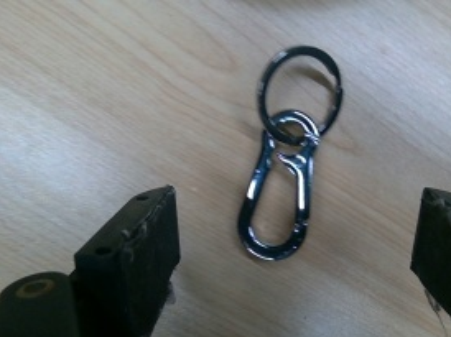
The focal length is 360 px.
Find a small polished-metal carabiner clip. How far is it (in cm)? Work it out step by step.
Position in the image: (298, 160)
Endpoints: (274, 259), (307, 46)
Apparent size = √((307 - 274)² + (259 - 46)²) = 216 px
Real size ≈ 7.1 cm
Distance from the camera = focal length × real size / apparent size = 360 × 7.1 / 216 = 11.8 cm
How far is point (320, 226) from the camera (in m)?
0.125
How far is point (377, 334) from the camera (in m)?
0.132
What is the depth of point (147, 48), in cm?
11.3
